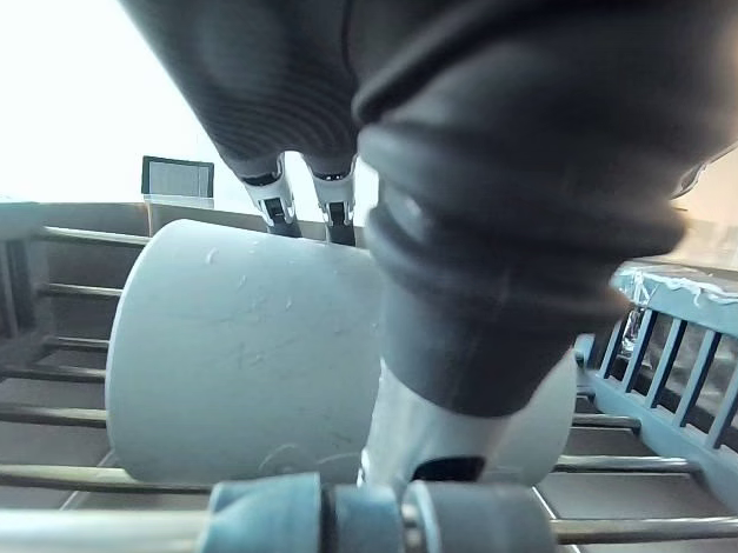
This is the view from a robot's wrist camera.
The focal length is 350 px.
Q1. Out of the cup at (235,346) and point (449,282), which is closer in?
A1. point (449,282)

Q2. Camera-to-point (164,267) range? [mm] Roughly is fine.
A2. 101

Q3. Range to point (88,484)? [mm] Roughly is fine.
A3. 110

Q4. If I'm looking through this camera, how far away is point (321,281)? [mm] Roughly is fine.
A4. 108

